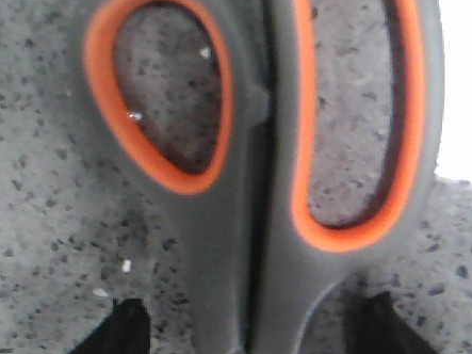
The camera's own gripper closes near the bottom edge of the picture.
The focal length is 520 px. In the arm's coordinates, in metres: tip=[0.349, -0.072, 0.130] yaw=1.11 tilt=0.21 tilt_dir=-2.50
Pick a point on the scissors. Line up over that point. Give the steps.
Scissors: at (260, 256)
Spot straight below the gripper: (255, 333)
Gap right in the image ≈ 0.000 m
Gap up in the image ≈ 0.018 m
Image right, in the arm's axes = (cos(yaw), sin(yaw)) = (cos(1.11), sin(1.11)) = (0.445, 0.896)
Image up, in the arm's axes = (-sin(yaw), cos(yaw)) = (-0.896, 0.445)
Move = gap right × image right + gap up × image up = 0.000 × (0.445, 0.896) + 0.018 × (-0.896, 0.445) = (-0.016, 0.008) m
New position = tip + move = (0.349, -0.072) + (-0.016, 0.008) = (0.333, -0.064) m
Length of the move = √((-0.016)² + 0.008²) = 0.018 m
Lined up to begin with (within 0.02 m)? 0.018 < 0.02, so yes
